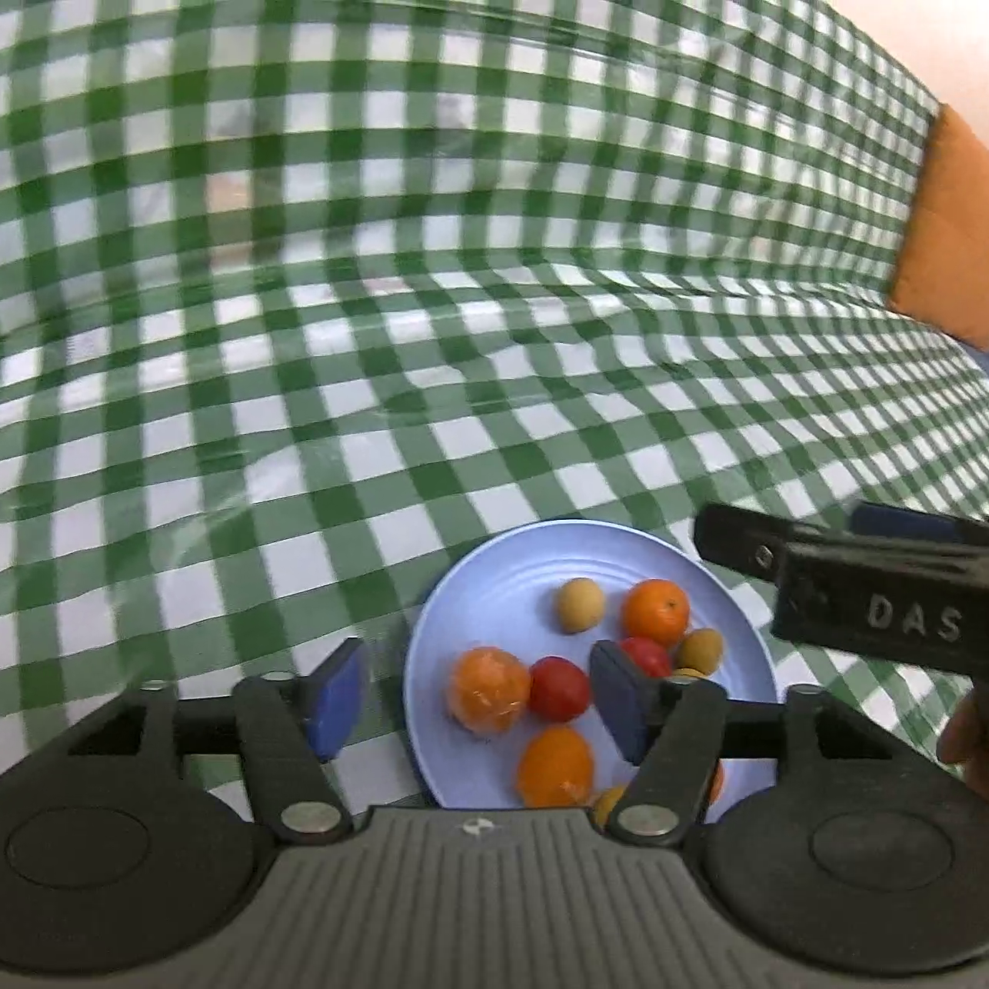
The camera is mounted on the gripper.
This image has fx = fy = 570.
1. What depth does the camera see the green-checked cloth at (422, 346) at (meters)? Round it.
0.40 meters
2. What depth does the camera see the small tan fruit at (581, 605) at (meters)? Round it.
0.28 meters
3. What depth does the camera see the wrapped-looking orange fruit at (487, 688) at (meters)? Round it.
0.23 meters
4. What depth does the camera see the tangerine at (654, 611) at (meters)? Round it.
0.28 meters
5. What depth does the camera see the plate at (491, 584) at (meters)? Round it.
0.29 meters
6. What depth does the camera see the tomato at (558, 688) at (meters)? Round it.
0.25 meters
